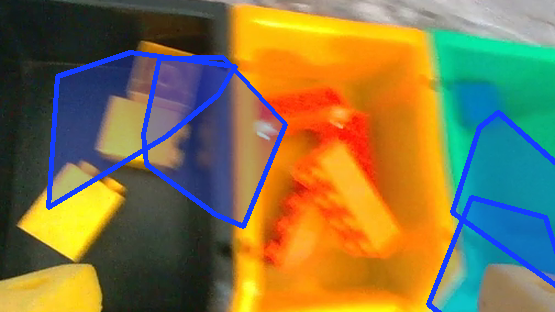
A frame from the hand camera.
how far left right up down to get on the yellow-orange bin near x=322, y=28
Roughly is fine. 2 cm right; 2 cm up
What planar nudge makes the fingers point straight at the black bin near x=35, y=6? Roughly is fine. 12 cm left; 4 cm up
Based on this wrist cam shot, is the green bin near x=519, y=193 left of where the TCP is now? No
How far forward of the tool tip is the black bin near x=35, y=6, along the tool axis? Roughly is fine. 13 cm
